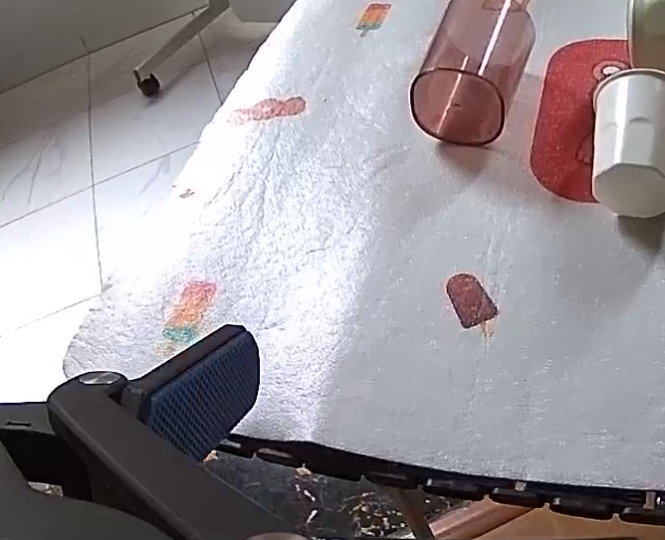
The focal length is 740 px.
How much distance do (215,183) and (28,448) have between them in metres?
0.426

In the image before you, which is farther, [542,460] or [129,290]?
[129,290]

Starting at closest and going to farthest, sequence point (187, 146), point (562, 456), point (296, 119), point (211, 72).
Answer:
point (562, 456)
point (296, 119)
point (187, 146)
point (211, 72)

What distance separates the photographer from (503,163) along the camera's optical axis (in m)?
0.459

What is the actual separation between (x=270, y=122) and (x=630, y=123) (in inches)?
10.67

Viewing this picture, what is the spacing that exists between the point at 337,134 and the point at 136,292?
0.179 meters

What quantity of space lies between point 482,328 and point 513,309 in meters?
0.020

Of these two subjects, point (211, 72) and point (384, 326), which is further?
point (211, 72)

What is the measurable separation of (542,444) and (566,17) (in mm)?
371

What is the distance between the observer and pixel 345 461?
35.9 centimetres

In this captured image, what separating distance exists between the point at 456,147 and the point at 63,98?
4.893 ft

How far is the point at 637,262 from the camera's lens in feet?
1.252

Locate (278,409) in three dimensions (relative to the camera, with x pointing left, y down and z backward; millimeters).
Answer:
(29, 71, -378)

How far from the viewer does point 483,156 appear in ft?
1.535

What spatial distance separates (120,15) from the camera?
1.807 m

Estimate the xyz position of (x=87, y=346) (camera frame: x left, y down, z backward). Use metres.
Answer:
(0.151, 0.049, -0.438)

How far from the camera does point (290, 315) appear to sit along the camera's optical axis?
41.9 centimetres

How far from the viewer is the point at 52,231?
1.394 metres

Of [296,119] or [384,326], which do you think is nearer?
[384,326]

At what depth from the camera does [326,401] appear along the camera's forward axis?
0.373m

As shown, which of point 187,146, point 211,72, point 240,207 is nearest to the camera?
point 240,207

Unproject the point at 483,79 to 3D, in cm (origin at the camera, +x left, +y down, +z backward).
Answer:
(-8.9, -11.5, -43.0)

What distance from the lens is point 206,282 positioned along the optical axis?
452 millimetres
